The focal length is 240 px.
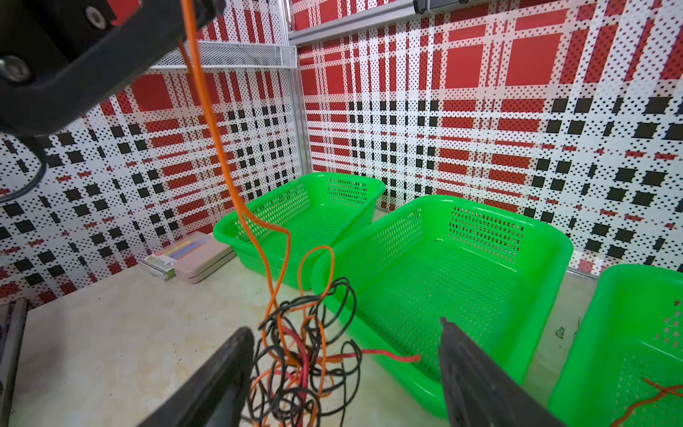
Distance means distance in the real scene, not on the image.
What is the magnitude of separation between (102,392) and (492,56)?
0.80 meters

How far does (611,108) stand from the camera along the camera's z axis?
380 millimetres

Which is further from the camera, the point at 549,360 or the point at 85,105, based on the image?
the point at 549,360

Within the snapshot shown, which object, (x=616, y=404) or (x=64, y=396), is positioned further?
(x=64, y=396)

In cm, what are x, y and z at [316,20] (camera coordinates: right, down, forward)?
(-7.8, -50.5, 68.0)

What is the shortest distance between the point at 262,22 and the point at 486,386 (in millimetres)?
884

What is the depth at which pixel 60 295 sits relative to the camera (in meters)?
0.52

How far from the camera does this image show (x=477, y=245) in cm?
49.5

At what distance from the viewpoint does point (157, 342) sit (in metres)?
0.38

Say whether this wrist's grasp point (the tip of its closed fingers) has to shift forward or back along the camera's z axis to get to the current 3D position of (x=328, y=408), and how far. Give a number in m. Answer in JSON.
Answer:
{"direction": "forward", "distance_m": 0.189}

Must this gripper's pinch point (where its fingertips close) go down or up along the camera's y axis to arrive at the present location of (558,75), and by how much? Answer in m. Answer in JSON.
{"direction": "up", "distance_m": 0.263}

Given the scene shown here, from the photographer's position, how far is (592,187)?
431 mm

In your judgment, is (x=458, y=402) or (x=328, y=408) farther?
(x=328, y=408)

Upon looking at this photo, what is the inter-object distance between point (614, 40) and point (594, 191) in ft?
0.73

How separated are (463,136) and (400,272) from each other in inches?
12.77

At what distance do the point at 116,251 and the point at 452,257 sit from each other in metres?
0.78

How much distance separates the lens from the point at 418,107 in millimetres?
585

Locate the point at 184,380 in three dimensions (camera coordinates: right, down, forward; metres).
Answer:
(-0.218, 0.216, 0.324)

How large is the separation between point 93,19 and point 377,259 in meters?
0.42

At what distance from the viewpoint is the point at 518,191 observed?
1.682 feet

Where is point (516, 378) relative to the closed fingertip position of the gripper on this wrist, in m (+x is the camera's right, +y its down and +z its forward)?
(0.149, 0.086, 0.112)

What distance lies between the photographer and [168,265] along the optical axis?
20.28 inches

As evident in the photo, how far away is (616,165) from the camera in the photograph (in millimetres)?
400

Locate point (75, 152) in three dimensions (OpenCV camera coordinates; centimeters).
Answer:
(-55.2, -11.1, 49.0)

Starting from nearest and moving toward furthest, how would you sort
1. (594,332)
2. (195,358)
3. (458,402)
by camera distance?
(458,402)
(594,332)
(195,358)

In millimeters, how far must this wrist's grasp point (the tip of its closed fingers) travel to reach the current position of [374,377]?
268

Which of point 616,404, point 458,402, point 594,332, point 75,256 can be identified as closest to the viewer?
point 458,402
